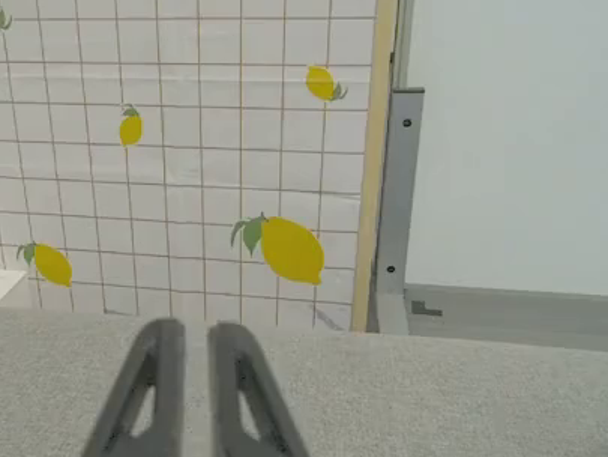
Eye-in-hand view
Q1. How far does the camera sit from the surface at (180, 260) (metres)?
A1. 0.921 metres

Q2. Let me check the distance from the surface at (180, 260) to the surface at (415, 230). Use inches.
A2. 13.3 inches

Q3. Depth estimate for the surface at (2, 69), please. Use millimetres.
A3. 846 millimetres

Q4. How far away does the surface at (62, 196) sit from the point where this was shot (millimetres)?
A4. 904 millimetres

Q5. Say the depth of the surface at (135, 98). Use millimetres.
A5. 848 millimetres

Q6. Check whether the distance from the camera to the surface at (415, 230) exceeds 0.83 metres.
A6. Yes

